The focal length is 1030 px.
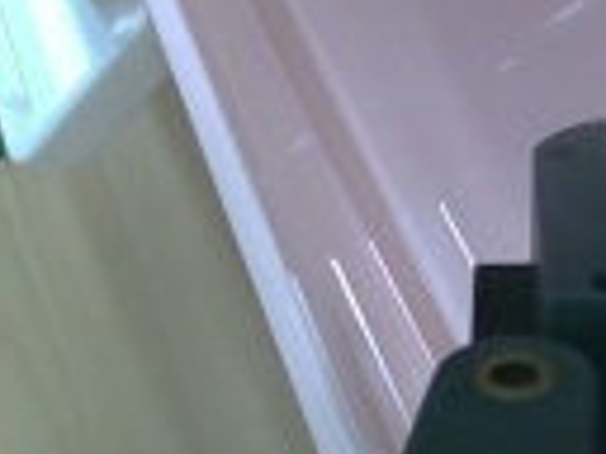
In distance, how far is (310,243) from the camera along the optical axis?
23.6cm

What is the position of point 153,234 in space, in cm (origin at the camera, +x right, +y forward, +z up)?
(-3.3, 25.3, -0.1)

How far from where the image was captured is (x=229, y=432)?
0.743 ft

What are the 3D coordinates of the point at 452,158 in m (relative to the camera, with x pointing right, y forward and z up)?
(0.034, 0.232, 0.016)

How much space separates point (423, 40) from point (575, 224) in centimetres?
16.5

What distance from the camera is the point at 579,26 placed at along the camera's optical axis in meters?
0.235

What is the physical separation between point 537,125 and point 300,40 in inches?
2.59

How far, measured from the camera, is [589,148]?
11.0 centimetres

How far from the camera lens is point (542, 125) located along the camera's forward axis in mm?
228

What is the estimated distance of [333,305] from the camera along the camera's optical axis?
22.9 cm

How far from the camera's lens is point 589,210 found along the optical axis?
0.090 metres

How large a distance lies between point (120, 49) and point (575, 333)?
0.075m

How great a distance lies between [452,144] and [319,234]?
36 millimetres

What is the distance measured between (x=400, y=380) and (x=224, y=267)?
50 millimetres

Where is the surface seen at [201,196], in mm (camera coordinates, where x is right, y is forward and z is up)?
(-22, 253, 8)

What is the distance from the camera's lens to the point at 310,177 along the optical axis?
0.795 feet

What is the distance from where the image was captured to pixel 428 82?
242 millimetres
